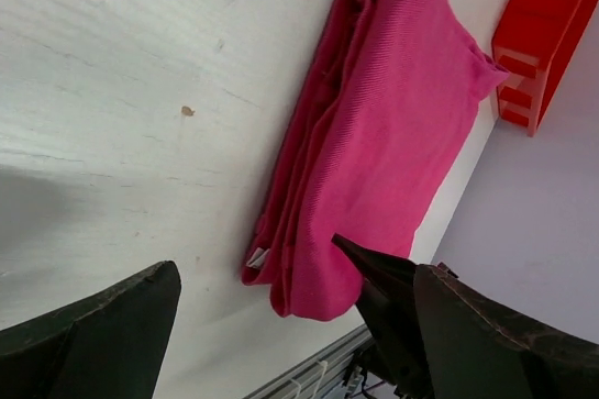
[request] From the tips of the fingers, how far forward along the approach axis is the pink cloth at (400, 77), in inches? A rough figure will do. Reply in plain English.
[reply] The fingertips would draw level with the pink cloth at (400, 77) after a forward move of 6 in.
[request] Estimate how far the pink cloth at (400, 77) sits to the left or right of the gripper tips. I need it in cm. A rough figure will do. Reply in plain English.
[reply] In the left-right direction, the pink cloth at (400, 77) is displaced from the claw by 6 cm to the right.
